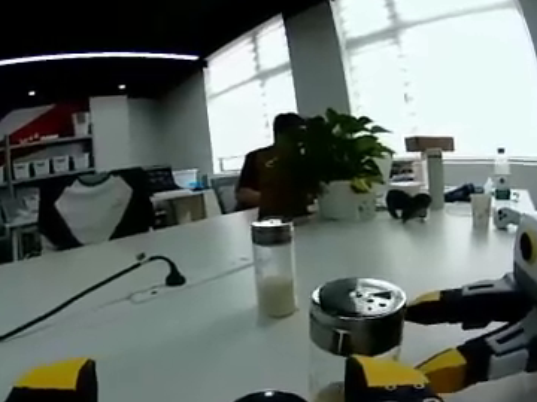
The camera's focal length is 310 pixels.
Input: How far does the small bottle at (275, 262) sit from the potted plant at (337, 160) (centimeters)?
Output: about 67.6 centimeters
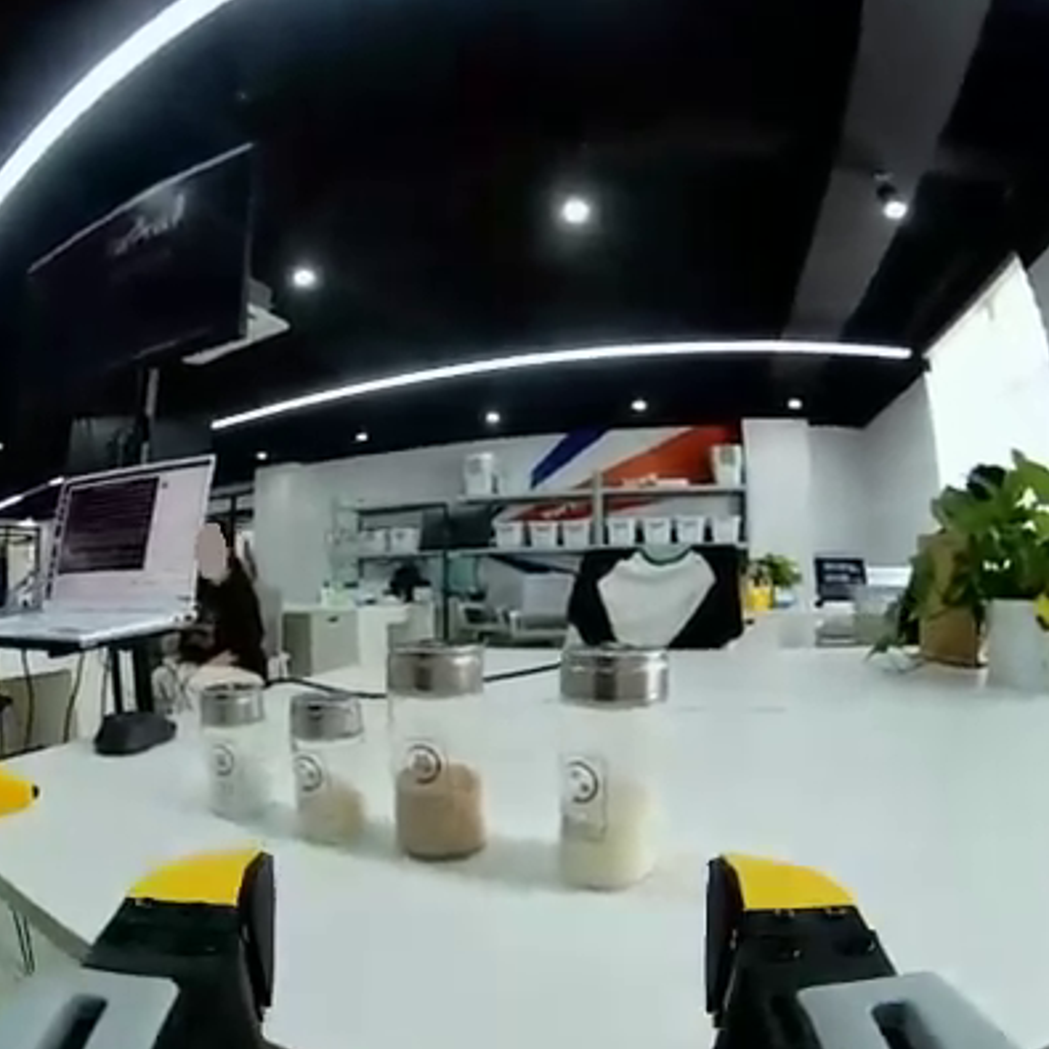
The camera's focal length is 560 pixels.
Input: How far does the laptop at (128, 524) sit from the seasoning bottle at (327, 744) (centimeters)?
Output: about 69.7 centimeters
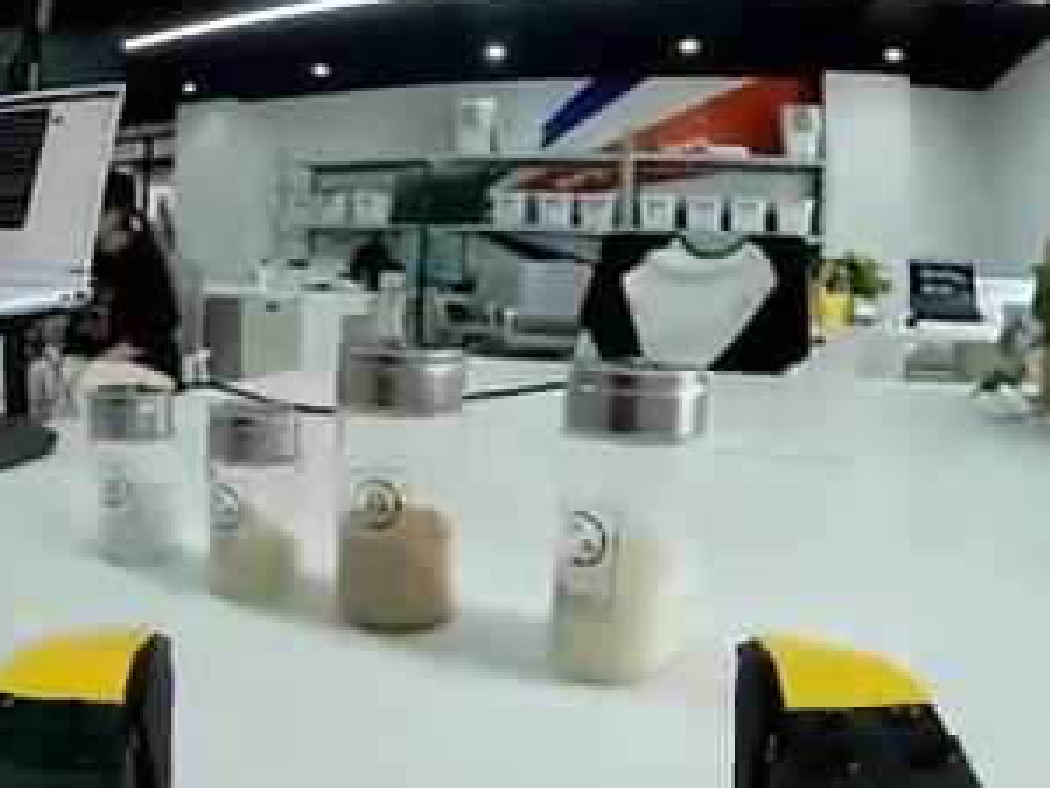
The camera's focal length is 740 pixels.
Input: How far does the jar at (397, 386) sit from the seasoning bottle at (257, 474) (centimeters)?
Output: about 8.2 centimeters
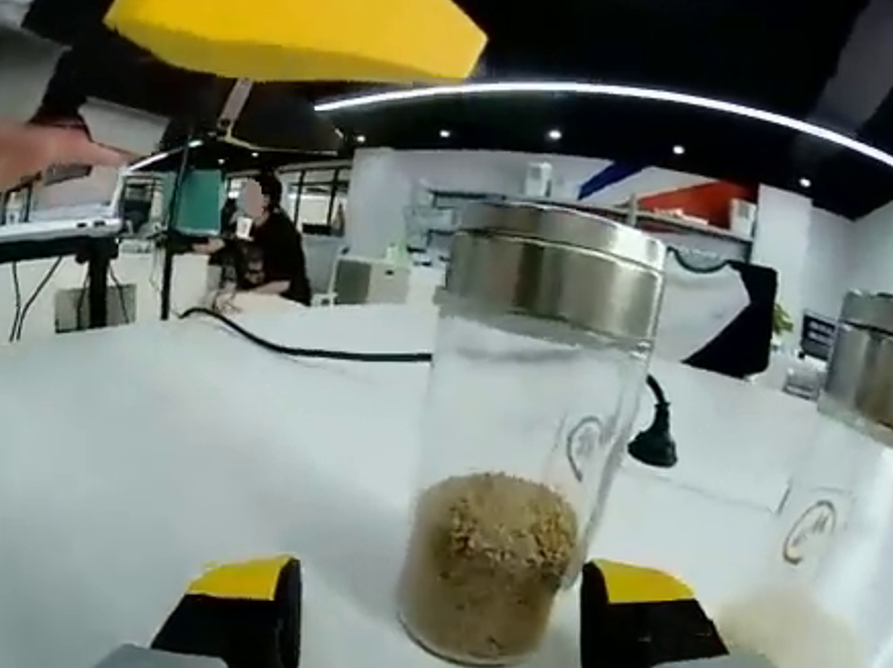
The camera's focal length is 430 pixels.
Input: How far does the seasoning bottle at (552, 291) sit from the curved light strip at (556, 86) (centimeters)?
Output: about 386.8 centimeters
